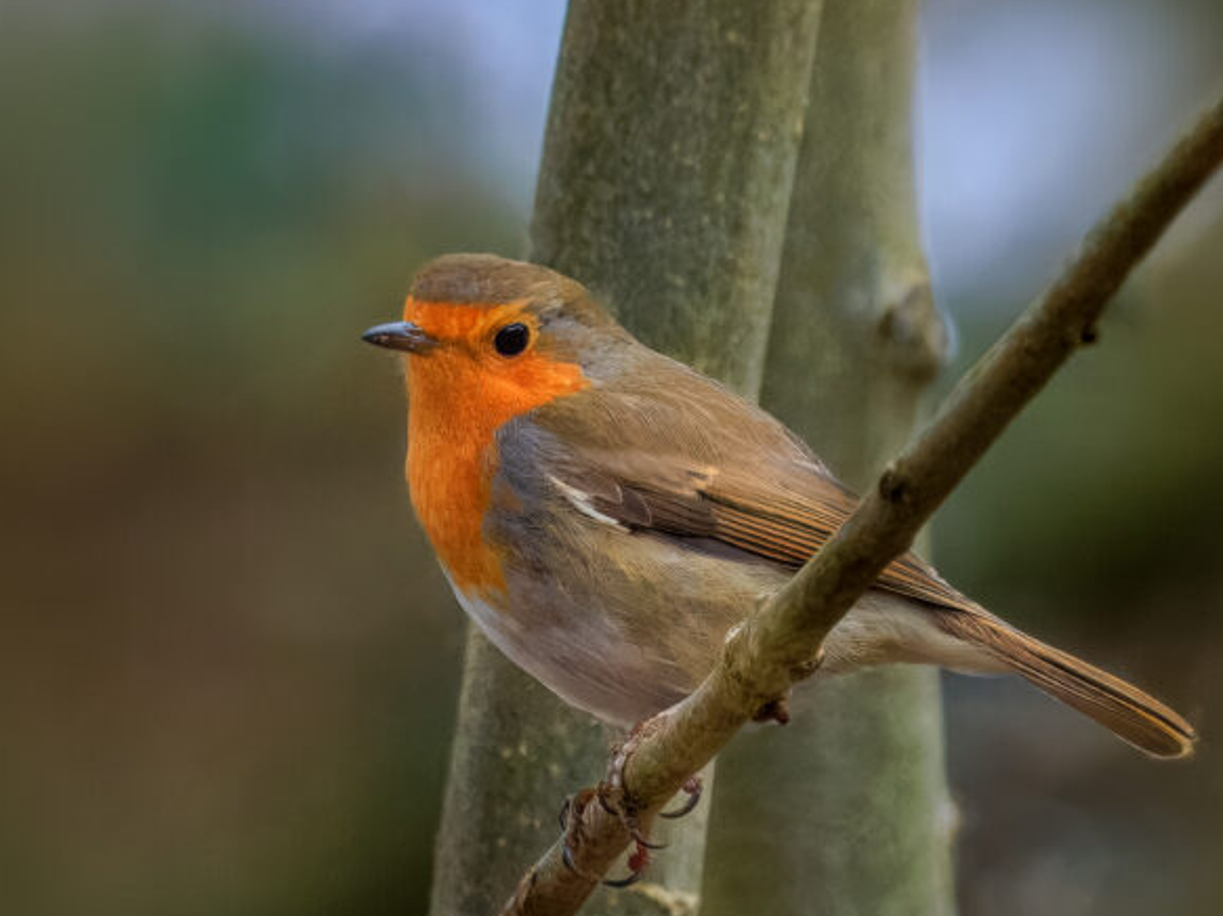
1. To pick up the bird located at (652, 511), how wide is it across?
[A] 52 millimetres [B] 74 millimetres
[A]
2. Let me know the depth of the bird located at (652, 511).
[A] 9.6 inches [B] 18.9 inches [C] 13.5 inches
[B]
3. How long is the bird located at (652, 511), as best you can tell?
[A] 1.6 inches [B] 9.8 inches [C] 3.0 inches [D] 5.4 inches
[D]
